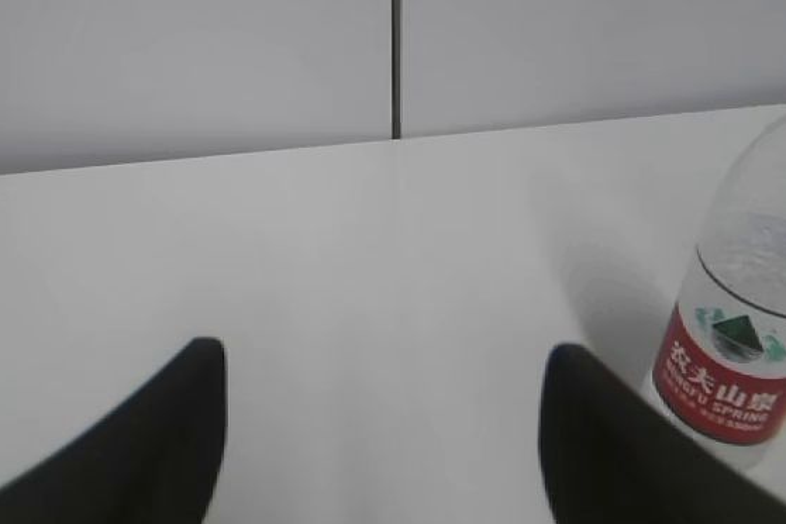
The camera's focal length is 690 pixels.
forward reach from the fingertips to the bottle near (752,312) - 14 centimeters
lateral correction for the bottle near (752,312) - Right
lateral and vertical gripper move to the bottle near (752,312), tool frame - 15 centimeters right / 7 centimeters down
